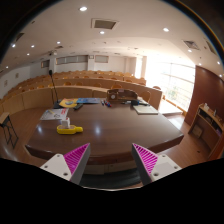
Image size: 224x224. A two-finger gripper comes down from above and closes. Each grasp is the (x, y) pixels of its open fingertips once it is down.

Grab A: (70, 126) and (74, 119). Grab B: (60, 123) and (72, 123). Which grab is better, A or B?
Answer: B

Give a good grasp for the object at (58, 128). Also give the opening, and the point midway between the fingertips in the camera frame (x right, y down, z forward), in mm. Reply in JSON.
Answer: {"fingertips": [[60, 124], [71, 123]], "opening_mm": 80, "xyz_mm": [-289, 77, 488]}

